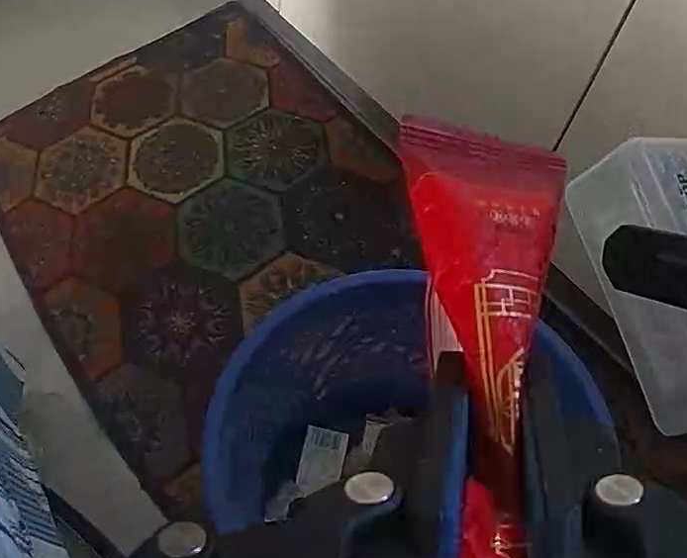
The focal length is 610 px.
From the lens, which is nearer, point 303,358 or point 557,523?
point 557,523

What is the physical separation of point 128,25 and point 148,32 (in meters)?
0.043

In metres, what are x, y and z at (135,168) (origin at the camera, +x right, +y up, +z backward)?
(-0.262, 0.126, -0.710)

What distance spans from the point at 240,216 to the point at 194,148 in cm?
11.9

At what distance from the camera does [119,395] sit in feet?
1.885

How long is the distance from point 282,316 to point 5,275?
0.443 metres

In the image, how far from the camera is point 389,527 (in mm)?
80

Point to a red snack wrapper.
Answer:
(487, 277)

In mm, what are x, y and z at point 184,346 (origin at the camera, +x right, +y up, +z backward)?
(-165, -71, -607)

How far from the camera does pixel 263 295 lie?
25.41 inches

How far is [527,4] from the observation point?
425 mm

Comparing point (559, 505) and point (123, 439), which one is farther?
point (123, 439)

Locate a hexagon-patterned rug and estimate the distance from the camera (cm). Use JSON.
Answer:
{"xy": [185, 168], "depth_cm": 71.9}

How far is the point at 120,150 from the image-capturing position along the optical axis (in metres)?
0.720

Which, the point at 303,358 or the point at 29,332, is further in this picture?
the point at 29,332

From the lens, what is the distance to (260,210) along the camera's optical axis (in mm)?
698

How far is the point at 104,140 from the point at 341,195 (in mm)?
319

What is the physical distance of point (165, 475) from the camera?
54.2cm

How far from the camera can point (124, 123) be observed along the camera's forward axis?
2.441ft

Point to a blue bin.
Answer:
(264, 376)
